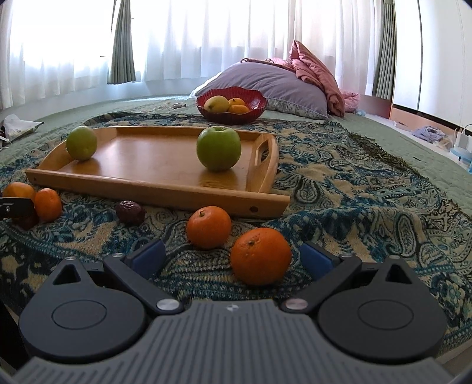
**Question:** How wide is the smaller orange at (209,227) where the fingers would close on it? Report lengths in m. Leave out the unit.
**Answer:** 0.035

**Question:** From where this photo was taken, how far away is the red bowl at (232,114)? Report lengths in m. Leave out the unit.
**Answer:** 0.579

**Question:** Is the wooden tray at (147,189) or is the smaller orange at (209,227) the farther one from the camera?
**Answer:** wooden tray

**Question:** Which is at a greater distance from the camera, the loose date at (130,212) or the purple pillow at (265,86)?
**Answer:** purple pillow

